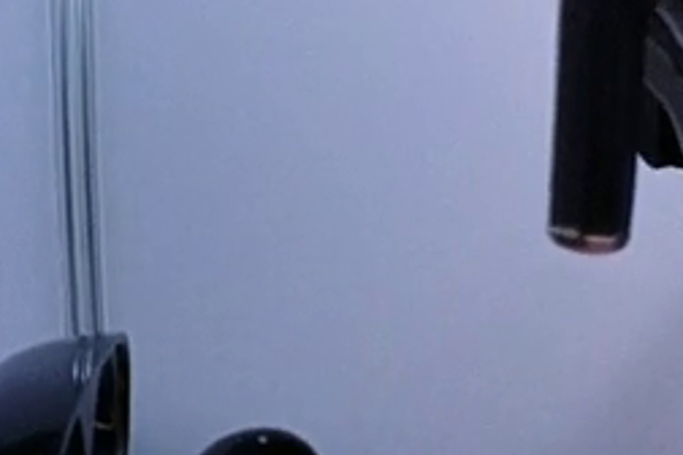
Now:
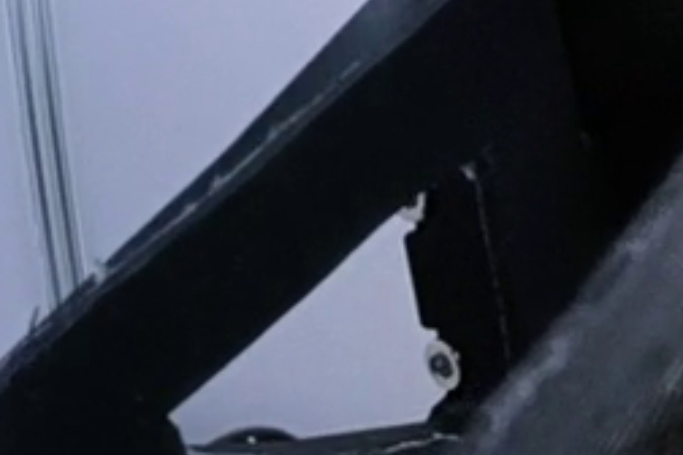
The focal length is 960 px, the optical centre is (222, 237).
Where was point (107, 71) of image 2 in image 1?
[145, 101]
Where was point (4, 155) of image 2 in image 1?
[35, 175]
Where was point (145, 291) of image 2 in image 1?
moved
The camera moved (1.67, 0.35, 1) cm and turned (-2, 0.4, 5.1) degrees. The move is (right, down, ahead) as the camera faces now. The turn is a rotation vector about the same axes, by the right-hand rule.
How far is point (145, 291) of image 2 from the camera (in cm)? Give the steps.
Match in image 1: it moved, so can't triangulate
Estimated depth: about 8.0 cm
